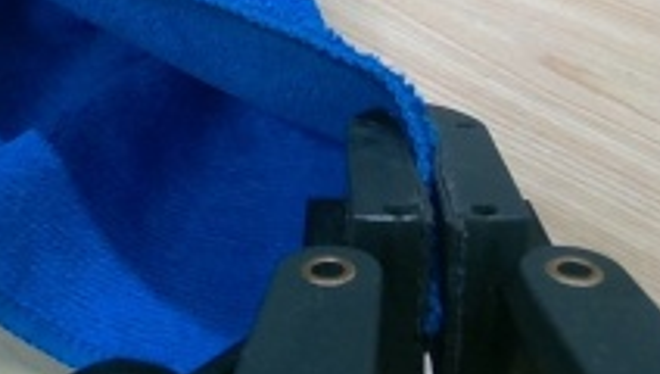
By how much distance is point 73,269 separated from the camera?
0.550 feet

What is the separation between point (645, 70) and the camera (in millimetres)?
229

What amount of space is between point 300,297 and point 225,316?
0.100m

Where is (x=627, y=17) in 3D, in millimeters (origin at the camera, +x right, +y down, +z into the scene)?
(112, -64, 245)

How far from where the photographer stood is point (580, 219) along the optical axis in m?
0.195

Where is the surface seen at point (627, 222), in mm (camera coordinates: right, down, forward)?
(86, 10, 194)

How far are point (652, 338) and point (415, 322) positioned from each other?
28 mm

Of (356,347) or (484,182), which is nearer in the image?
(356,347)

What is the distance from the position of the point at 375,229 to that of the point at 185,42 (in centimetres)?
5.8

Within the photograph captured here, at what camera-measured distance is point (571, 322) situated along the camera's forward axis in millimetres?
62

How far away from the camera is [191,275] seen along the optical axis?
0.169 meters

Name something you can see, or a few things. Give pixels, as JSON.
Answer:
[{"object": "cloth", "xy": [48, 73]}]

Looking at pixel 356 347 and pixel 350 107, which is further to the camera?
pixel 350 107

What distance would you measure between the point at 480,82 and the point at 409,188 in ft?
0.502

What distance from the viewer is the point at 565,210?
0.197m

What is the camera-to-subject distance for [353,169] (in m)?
0.088

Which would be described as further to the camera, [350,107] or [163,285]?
[163,285]

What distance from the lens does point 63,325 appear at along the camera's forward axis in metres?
0.160
